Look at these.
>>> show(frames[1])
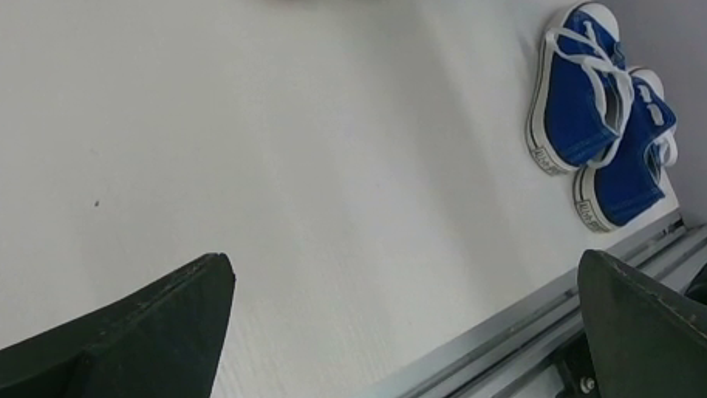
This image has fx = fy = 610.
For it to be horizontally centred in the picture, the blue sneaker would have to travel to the left.
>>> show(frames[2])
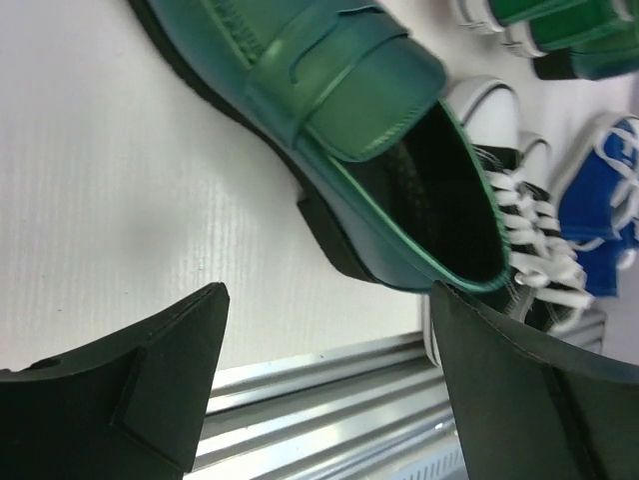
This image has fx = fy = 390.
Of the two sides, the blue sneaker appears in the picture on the right.
